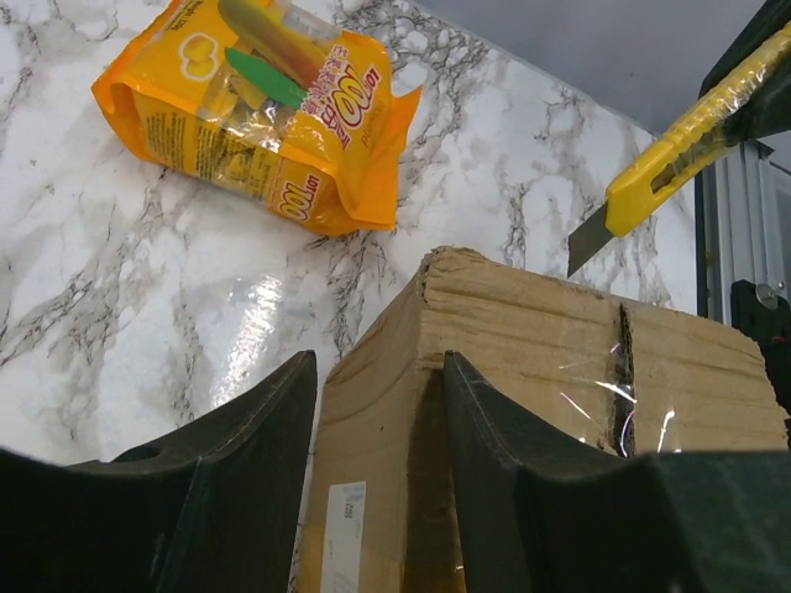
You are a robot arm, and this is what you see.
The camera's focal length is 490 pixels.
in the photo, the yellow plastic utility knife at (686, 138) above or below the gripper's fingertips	above
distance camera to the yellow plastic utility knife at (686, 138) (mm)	152
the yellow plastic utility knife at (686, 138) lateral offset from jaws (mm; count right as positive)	97
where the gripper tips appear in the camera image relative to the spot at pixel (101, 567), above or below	above
